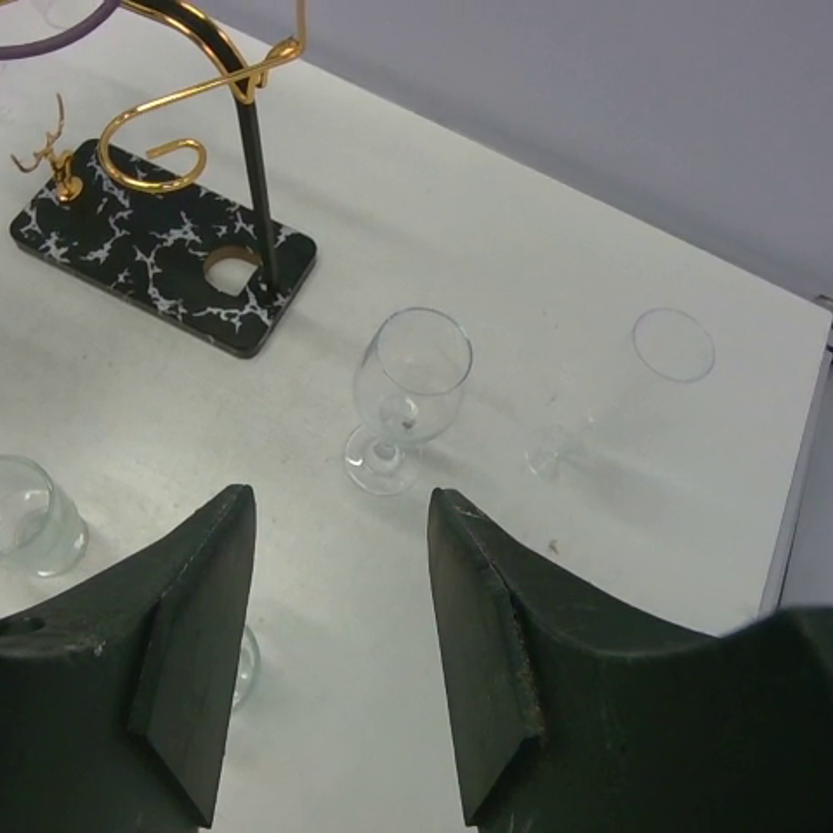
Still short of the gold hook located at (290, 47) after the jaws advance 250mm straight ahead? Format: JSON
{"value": true}
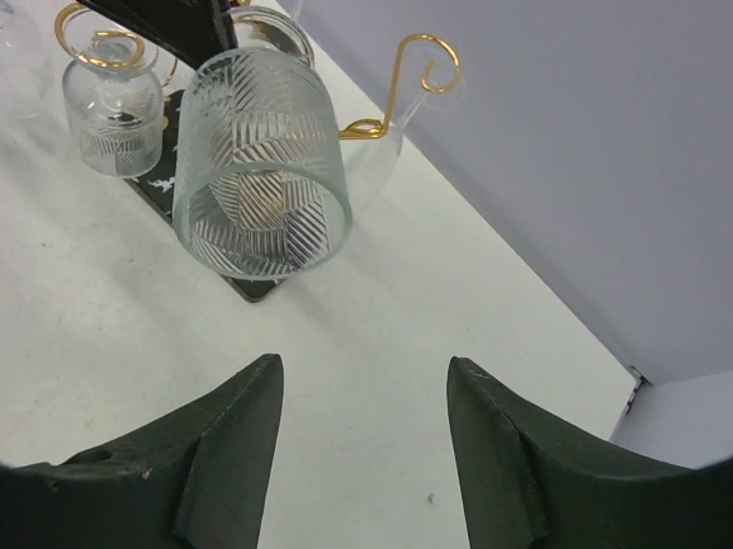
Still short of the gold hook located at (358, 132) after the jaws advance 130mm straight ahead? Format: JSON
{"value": true}
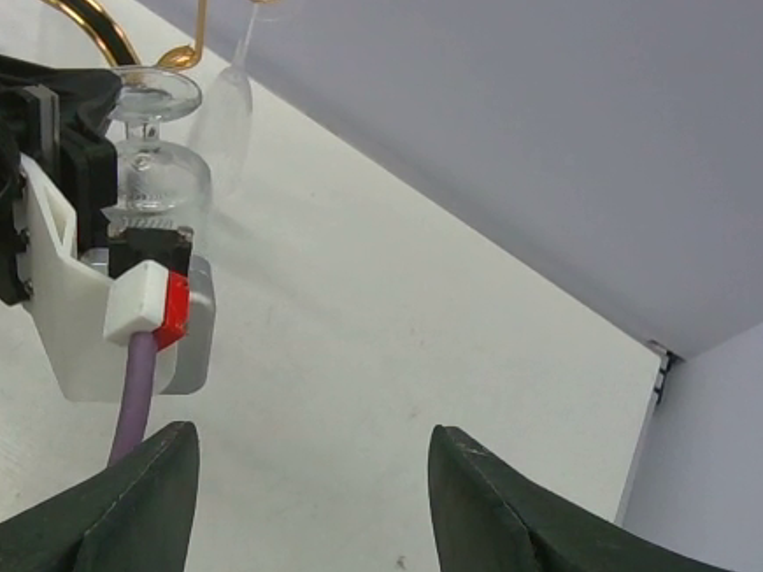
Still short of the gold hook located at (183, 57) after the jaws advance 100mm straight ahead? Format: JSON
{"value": true}
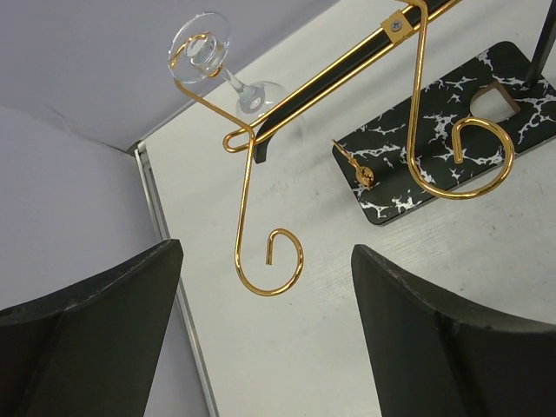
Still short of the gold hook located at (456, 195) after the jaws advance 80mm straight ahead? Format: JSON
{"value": false}
